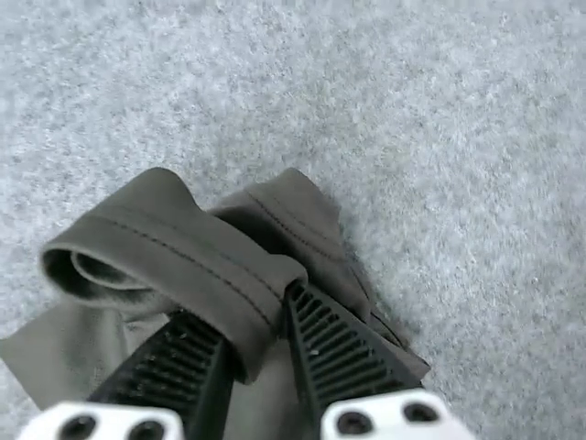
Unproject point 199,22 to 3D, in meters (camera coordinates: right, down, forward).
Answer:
(-0.047, -0.108, 0.233)

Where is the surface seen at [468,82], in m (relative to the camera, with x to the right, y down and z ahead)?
(0.106, -0.076, 0.237)

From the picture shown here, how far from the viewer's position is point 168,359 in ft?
0.301

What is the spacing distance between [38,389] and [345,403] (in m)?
0.163

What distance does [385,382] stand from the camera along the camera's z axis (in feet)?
0.279

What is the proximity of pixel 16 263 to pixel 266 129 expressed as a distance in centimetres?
14.2

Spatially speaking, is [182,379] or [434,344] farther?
[434,344]

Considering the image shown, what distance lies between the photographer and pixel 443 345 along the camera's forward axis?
0.687 feet

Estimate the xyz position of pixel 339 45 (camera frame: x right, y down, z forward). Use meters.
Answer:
(0.032, -0.097, 0.236)

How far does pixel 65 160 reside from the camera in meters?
0.214

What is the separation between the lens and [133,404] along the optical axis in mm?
81

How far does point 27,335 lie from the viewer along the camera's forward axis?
0.186 metres

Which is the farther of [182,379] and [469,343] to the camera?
[469,343]

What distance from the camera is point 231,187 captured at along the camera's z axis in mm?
218

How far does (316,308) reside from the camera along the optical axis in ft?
0.367

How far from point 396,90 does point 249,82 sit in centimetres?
8.2

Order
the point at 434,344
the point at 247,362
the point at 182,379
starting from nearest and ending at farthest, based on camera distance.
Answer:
the point at 182,379, the point at 247,362, the point at 434,344

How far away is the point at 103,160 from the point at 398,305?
6.66 inches

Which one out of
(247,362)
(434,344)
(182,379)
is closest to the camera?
(182,379)

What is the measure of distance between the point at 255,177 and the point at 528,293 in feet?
0.508

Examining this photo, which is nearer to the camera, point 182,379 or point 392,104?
point 182,379

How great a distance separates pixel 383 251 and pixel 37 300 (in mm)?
173

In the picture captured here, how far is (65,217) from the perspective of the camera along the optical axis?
209mm
